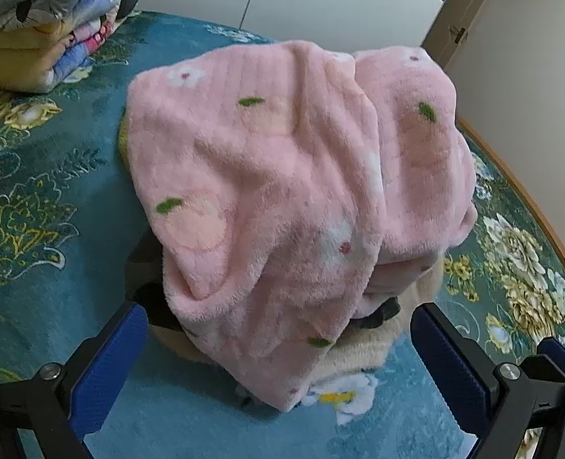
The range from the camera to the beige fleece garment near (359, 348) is 34 centimeters.
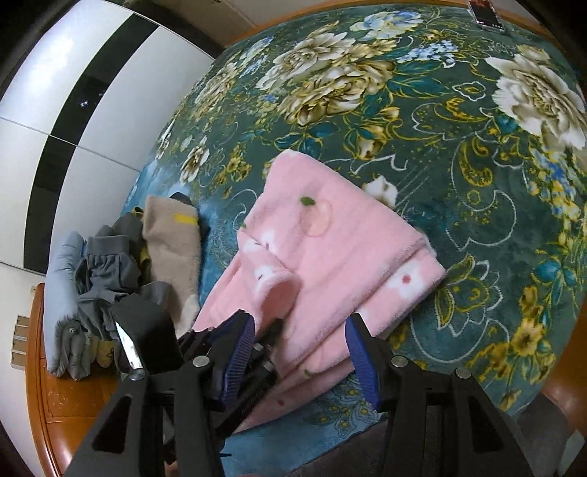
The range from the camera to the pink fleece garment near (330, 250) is 22 centimeters.
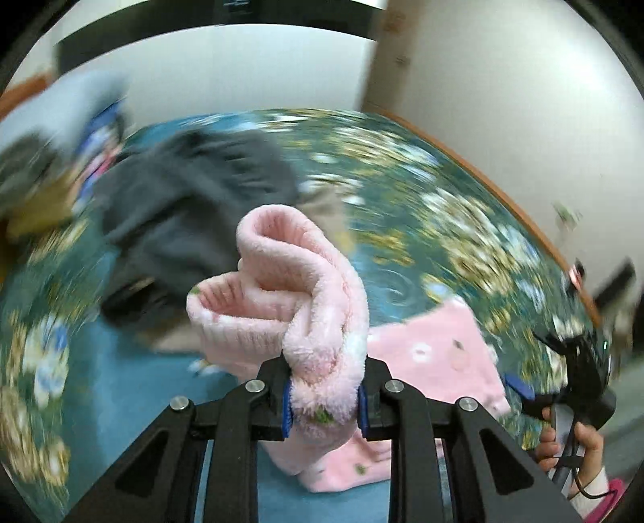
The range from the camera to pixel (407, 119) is 230 centimeters.
